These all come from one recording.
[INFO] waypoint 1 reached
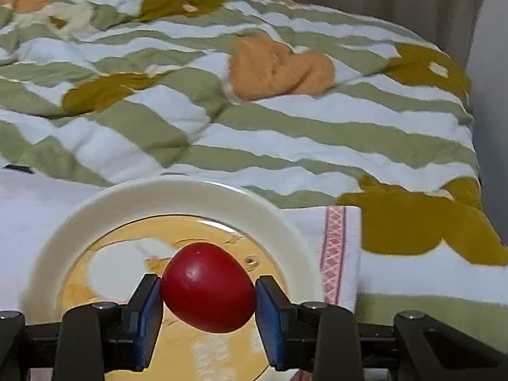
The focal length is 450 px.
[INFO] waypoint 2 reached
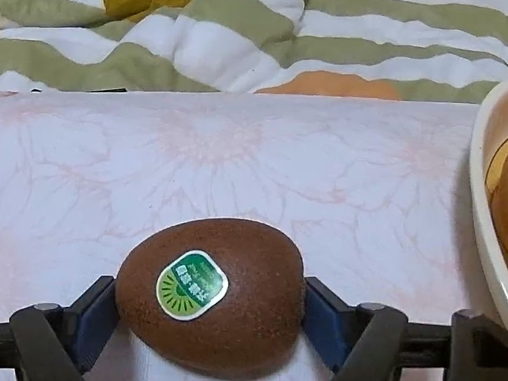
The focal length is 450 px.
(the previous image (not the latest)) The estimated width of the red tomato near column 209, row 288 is 3cm.
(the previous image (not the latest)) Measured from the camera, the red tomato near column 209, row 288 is 13cm away.
